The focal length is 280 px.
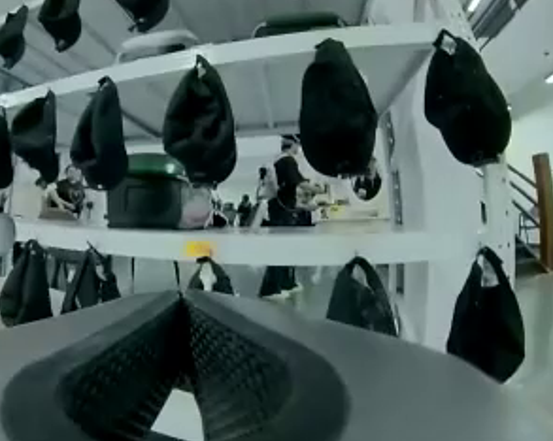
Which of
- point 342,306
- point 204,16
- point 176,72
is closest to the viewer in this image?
point 342,306

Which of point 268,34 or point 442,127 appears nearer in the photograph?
point 442,127

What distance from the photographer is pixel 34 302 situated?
1.621ft

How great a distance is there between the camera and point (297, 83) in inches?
26.82

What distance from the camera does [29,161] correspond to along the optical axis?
1.602ft

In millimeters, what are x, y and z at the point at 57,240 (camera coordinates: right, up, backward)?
(-484, -69, -530)

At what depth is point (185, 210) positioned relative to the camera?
76.9cm

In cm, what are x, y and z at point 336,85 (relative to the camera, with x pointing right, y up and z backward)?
(10.5, 20.8, -43.3)

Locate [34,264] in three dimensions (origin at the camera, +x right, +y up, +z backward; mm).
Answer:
(-537, -134, -513)

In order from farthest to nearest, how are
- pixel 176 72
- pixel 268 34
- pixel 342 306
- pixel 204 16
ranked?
pixel 204 16 → pixel 268 34 → pixel 176 72 → pixel 342 306

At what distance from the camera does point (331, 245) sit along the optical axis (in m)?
0.506

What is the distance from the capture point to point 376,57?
0.557 metres

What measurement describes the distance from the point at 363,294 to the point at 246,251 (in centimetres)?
20.1

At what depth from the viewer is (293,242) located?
509 mm

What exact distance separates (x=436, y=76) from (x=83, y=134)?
0.715 m

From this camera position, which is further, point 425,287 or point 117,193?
point 425,287

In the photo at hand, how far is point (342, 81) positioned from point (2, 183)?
0.914 meters

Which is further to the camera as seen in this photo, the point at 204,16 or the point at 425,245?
the point at 204,16

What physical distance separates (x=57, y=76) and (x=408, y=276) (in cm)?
187.0

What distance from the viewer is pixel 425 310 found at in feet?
3.139

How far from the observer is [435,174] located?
0.927 meters

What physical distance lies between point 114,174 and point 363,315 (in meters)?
0.522

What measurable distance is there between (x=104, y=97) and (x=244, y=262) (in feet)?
1.507
